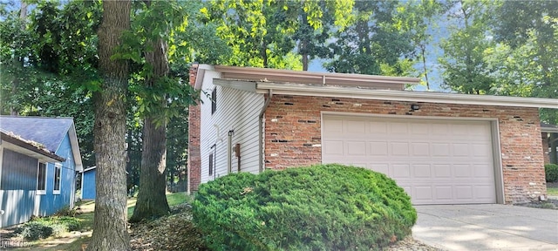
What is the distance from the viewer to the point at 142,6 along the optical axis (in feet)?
26.3

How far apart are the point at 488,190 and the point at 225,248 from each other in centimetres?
728

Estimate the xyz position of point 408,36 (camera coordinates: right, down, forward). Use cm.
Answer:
(805, -556, 2362)

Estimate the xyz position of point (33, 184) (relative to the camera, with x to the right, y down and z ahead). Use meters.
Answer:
(-7.57, 1.82, 11.73)

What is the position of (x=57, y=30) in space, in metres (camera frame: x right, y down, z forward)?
(-4.10, -1.75, 7.05)

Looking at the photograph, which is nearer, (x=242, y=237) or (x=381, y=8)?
(x=242, y=237)

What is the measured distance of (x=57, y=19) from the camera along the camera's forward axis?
23.5 feet

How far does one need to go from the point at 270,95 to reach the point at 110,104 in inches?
116

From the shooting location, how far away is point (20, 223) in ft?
34.6

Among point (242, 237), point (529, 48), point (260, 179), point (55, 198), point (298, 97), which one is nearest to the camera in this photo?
point (242, 237)

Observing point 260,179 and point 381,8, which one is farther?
point 381,8

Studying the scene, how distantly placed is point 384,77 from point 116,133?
33.5 ft

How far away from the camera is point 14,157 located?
1004 cm

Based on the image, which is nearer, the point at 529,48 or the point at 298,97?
the point at 298,97

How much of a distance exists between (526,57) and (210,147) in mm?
17694

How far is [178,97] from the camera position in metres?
6.82

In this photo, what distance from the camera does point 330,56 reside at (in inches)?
917

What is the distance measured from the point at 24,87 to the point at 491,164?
453 inches

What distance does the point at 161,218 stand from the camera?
9.11 meters

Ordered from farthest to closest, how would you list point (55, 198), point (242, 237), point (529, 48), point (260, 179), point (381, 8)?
point (381, 8)
point (529, 48)
point (55, 198)
point (260, 179)
point (242, 237)

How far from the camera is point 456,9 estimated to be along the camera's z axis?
2647cm

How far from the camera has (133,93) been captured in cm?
650

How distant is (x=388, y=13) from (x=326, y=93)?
750 inches
